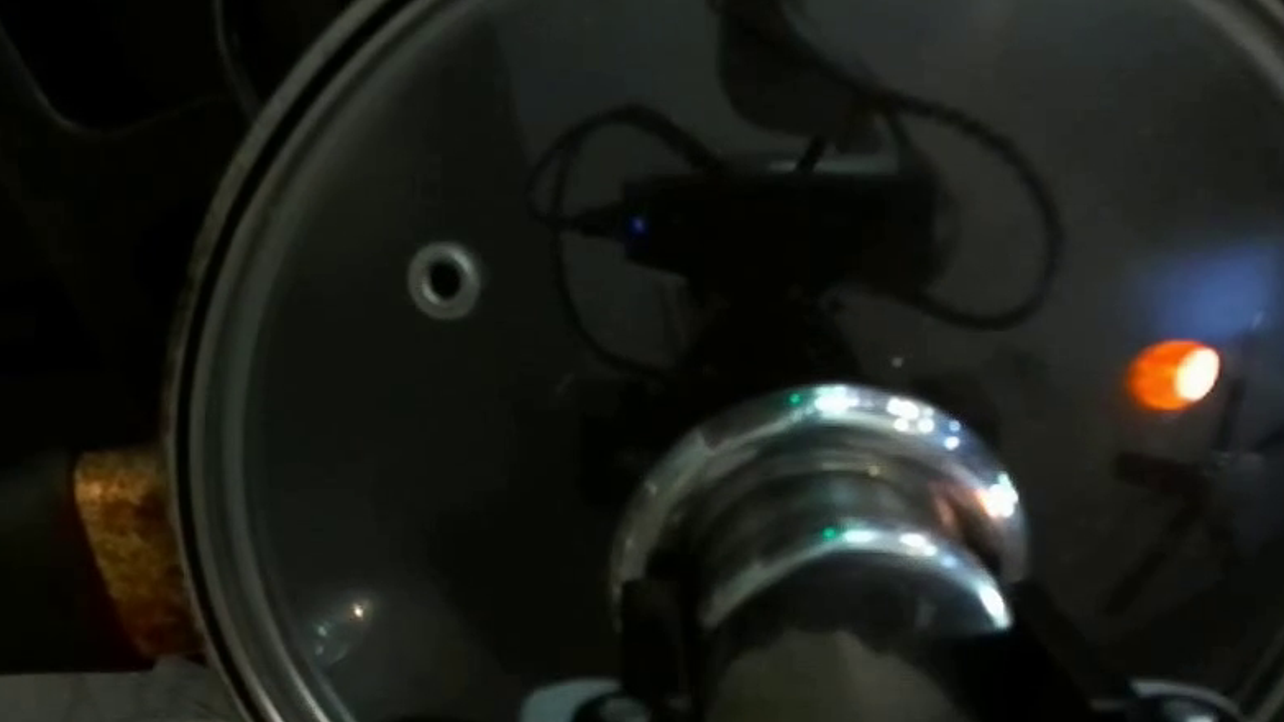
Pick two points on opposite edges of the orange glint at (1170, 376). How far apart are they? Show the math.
Real span ≈ 1.4 cm
Endpoints: (1127, 376), (1219, 376)
Apparent span = 1219 − 1127 = 92 px
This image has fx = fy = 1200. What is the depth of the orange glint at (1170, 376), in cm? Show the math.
Depth = focal length × real span ÷ apparent span = 1200 × 1.4 ÷ 92 = 18.3 cm
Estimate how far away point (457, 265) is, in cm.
17.6
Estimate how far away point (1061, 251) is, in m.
0.171
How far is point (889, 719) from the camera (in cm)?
15.6
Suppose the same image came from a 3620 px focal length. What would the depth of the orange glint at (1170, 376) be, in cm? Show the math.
Depth = focal length × real span ÷ apparent span = 3620 × 1.4 ÷ 92 = 55.1 cm
